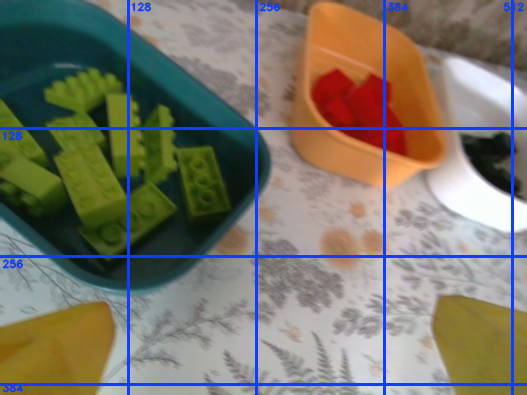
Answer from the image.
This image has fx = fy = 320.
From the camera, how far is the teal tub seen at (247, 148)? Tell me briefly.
26.3cm from the camera.
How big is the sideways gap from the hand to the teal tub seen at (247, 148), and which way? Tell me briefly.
About 1.8cm to the left, I think.
